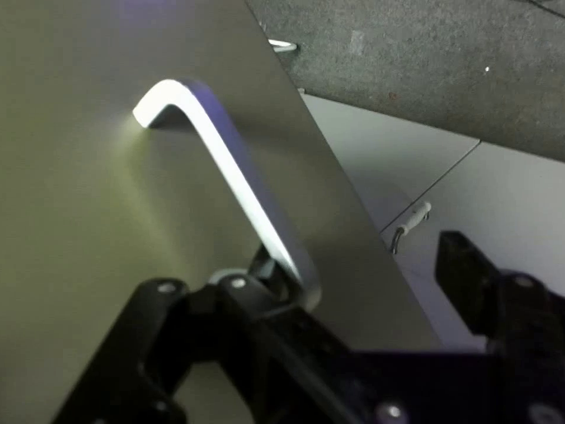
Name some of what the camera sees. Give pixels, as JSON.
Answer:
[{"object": "silver handle", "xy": [241, 183]}]

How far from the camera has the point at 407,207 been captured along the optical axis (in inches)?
28.51

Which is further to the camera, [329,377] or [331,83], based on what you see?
[331,83]

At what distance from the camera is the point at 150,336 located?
0.10 metres

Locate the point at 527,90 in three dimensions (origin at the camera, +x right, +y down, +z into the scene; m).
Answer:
(0.638, -0.318, 1.144)

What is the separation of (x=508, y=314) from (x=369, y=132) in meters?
1.00

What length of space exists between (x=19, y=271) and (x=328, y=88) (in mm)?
1415

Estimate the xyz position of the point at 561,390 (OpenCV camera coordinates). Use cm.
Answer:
(4.8, 3.1, 7.5)

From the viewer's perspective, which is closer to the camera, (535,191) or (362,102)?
(535,191)

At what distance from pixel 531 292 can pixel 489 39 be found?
1.24 m

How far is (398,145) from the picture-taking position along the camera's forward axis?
998 mm

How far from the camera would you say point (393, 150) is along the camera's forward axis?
0.95m

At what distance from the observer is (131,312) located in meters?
0.10

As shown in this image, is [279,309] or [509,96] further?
[509,96]

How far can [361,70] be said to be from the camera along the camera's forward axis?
1.37 metres

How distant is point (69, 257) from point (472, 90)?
1278 mm

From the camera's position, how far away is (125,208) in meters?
0.16

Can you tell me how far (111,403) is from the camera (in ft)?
0.26
